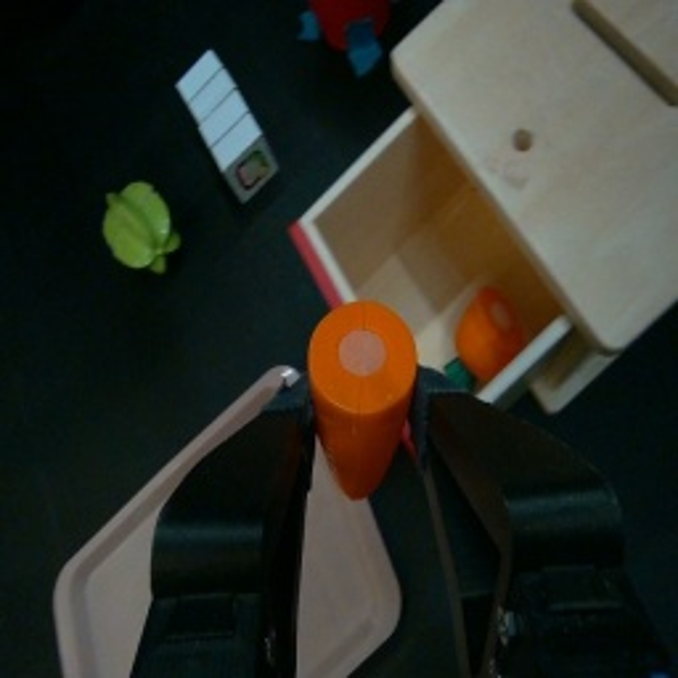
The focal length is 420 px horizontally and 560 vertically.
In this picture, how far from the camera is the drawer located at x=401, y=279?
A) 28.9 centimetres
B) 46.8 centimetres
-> A) 28.9 centimetres
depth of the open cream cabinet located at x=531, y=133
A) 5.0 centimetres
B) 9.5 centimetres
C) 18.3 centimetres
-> C) 18.3 centimetres
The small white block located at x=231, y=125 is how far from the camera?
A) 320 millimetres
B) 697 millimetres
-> A) 320 millimetres
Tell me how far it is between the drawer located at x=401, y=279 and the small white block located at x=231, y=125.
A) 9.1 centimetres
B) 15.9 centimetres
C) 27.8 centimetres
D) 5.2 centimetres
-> B) 15.9 centimetres
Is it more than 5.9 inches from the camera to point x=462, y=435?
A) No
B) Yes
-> A) No
